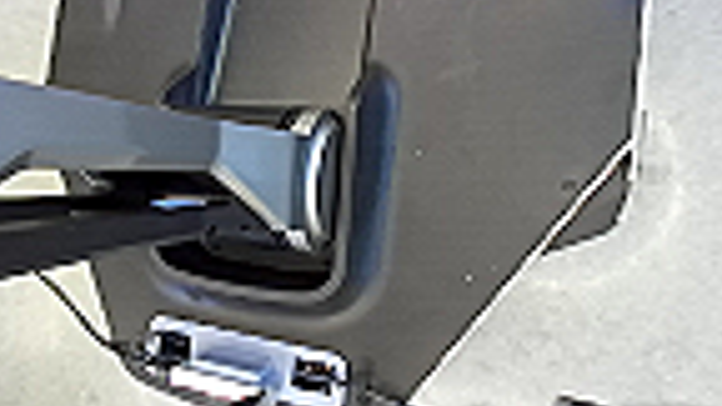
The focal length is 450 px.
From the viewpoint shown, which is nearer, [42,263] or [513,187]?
[42,263]

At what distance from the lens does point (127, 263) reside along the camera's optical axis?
498 millimetres

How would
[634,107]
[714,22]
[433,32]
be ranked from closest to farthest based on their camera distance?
[634,107]
[433,32]
[714,22]

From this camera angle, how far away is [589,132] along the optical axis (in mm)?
365

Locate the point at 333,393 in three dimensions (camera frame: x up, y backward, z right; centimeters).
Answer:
(-17.0, -40.5, -2.5)

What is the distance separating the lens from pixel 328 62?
1.538ft

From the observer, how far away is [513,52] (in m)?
0.386

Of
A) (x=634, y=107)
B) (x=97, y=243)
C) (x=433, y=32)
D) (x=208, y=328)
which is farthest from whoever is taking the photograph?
(x=208, y=328)

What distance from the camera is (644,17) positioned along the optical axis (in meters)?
0.361

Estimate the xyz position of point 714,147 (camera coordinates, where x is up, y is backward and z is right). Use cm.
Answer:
(7.0, -58.6, 44.9)

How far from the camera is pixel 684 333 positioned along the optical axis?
60.6cm

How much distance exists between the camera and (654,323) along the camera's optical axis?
0.615 metres

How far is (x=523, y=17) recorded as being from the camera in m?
0.387

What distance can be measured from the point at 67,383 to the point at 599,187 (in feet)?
3.489

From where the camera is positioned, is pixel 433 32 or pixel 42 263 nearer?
pixel 42 263

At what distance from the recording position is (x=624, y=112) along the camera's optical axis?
36.0cm

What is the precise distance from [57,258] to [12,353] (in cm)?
103.3

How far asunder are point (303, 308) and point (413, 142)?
18.1cm

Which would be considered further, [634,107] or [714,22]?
[714,22]

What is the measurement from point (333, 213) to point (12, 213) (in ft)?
0.712

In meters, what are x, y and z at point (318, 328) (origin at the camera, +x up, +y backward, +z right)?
(-0.115, -0.413, -0.039)

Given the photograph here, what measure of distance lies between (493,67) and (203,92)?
0.307 metres

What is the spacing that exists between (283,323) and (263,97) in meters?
0.240
